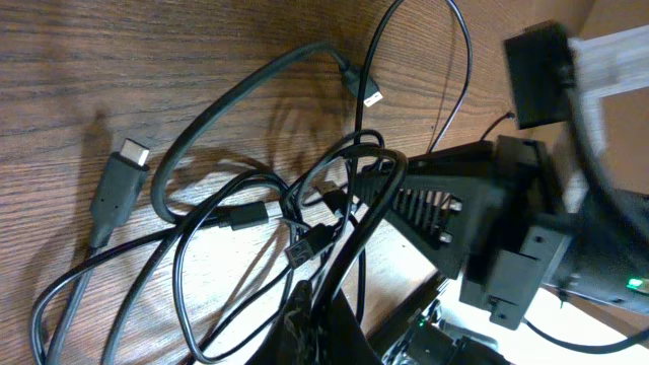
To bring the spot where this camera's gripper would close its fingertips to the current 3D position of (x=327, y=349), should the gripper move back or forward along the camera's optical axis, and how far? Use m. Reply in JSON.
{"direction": "back", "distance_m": 0.033}

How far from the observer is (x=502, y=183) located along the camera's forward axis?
0.496ft

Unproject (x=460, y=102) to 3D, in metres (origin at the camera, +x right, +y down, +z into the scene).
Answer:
(0.136, -0.080, 0.329)

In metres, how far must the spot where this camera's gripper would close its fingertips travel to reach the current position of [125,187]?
0.07

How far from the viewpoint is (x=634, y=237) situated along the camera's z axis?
5.53 inches

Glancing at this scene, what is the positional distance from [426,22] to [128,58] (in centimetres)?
19.1

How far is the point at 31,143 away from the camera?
3.66 inches

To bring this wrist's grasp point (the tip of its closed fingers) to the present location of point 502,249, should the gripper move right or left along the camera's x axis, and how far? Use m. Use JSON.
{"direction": "right", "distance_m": 0.080}

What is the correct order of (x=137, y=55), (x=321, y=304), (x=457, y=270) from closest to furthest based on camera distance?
(x=321, y=304)
(x=137, y=55)
(x=457, y=270)

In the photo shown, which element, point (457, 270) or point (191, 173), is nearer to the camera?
point (191, 173)

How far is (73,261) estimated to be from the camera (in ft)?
0.38

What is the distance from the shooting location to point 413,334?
0.50 metres

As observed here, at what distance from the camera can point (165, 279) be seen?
0.489ft

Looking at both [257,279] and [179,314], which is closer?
[179,314]

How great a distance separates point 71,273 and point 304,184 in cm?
10.6

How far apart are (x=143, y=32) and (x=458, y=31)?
0.24 metres

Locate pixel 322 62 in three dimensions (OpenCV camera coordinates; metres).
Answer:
(-0.001, -0.061, 0.166)

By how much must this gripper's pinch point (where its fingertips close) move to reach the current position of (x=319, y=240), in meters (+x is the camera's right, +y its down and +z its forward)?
(-0.002, -0.002, 0.087)

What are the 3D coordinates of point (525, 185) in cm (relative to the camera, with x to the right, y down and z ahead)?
(9.8, 0.1, 15.9)

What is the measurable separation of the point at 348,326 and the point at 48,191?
100 millimetres

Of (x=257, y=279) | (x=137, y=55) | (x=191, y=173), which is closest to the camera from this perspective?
(x=137, y=55)

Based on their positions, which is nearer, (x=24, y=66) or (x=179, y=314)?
(x=24, y=66)

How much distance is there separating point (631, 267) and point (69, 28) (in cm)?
22.5

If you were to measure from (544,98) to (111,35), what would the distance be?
0.16 m

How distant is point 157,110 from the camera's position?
0.378ft

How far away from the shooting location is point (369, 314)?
0.41 m

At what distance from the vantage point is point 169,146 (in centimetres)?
12.4
